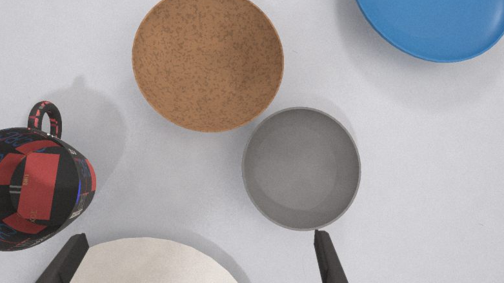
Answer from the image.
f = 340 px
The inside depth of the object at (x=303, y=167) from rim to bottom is 1 inch.
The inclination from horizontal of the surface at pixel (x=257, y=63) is 42°.
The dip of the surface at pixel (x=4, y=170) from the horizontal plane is 82°.
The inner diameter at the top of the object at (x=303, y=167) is 5 inches.
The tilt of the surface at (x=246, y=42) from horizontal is 41°.
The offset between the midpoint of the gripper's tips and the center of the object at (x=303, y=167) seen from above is 4 inches.
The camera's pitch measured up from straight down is 11°.
